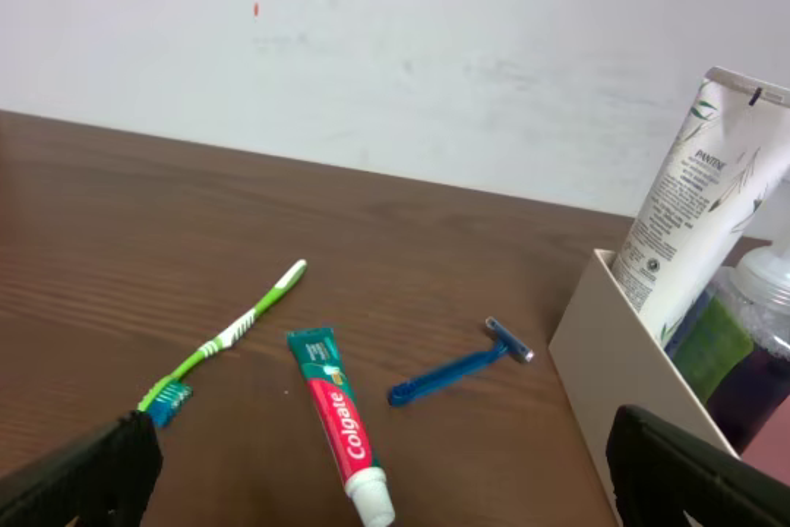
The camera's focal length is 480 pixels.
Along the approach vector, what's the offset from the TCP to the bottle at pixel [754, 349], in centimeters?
~13.7 centimeters

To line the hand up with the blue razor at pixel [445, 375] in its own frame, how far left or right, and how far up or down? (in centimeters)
Right: 5.0 centimeters / down: 13.8 centimeters

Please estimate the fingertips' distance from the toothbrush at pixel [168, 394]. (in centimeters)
~22.1 centimeters

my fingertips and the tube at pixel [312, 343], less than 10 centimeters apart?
No

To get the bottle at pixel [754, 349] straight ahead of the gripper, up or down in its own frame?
Down

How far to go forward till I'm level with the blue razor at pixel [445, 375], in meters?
~0.187 meters

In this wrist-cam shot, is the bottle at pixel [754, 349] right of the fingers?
Yes

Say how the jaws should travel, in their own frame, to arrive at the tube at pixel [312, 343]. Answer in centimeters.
Left: 4.1 centimeters / down: 11.8 centimeters / forward: 19.7 centimeters

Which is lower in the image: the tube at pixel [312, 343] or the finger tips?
The finger tips

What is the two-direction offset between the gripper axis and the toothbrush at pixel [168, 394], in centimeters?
Left: 11.9 centimeters / down: 11.8 centimeters

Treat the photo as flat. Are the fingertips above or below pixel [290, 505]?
Above

